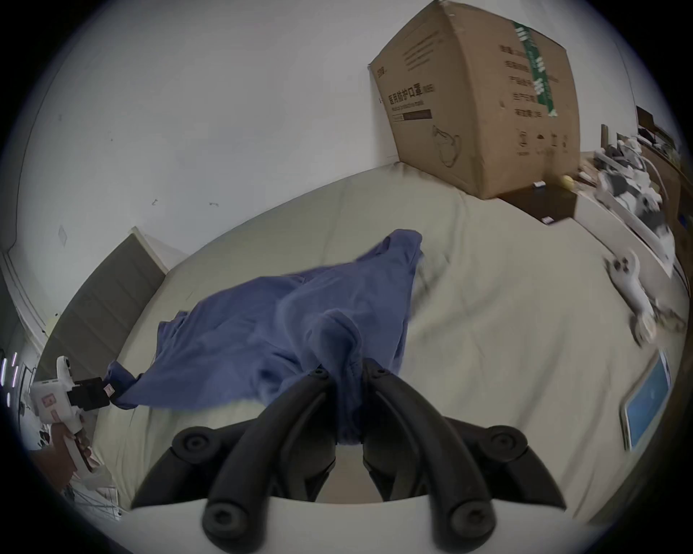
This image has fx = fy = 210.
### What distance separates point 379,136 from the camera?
about 31.2 inches

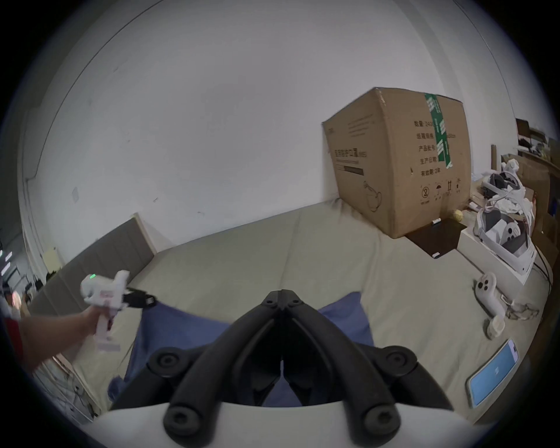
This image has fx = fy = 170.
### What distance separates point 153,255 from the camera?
about 43.6 inches

